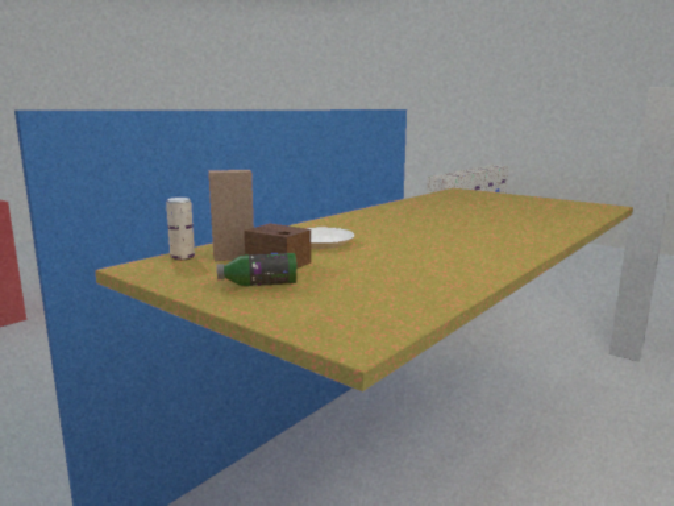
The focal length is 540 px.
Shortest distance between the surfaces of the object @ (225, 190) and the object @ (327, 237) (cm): 11.1
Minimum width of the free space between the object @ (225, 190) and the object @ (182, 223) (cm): 4.2
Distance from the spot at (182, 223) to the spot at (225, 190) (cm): 12.2
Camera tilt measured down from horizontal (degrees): 15
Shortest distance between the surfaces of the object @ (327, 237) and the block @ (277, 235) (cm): 8.1
